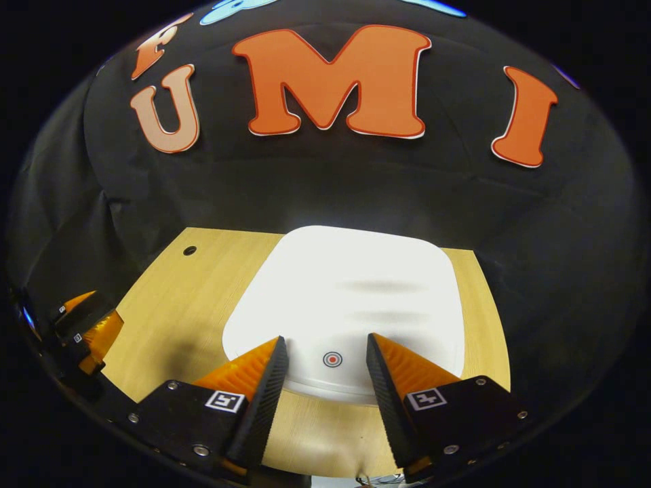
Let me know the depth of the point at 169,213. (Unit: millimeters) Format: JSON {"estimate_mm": 629}
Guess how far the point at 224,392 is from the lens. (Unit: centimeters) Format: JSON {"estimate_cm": 6.6}
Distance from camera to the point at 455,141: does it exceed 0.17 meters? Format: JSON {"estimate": true}
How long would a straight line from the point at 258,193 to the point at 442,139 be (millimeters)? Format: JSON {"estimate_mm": 455}
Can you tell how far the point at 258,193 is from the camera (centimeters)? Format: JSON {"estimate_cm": 53.3}
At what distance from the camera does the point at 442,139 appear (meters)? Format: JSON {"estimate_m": 0.317}
